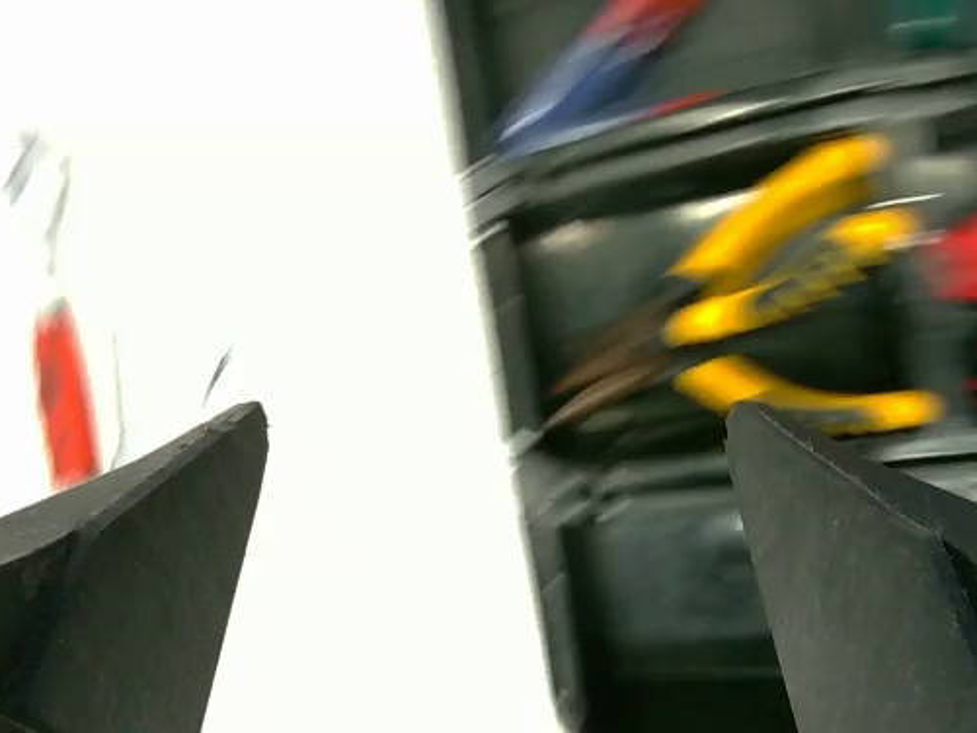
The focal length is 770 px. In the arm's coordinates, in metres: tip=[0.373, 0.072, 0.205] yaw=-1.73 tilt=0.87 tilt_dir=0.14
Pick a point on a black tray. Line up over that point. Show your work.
Black tray: pixel (504, 316)
Going straight down, the gripper lands at: (639, 349)
Offset right in the image ≈ -0.057 m
Offset up in the image ≈ 0.013 m
Image right, in the arm's axes = (cos(yaw), sin(yaw)) = (cos(-1.73), sin(-1.73)) = (-0.159, -0.987)
Image up, in the arm's axes = (-sin(yaw), cos(yaw)) = (0.987, -0.159)
Move = offset right · image right + offset up · image up = -0.057 · (-0.159, -0.987) + 0.013 · (0.987, -0.159) = (0.022, 0.054) m
Target = tip + move = (0.373, 0.072) + (0.022, 0.054) = (0.395, 0.126) m
Distance to move = √(0.022² + 0.054²) = 0.058 m
Already lined up (within 0.02 m)? 0.058 ≥ 0.02, so no
